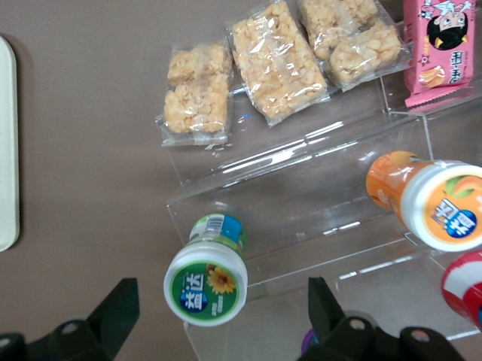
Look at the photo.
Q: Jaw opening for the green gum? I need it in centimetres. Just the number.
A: 5.1
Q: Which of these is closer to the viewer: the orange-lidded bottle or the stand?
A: orange-lidded bottle
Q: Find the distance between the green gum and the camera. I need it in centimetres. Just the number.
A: 18.5
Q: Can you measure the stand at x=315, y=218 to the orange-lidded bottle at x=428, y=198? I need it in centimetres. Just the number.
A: 18.5
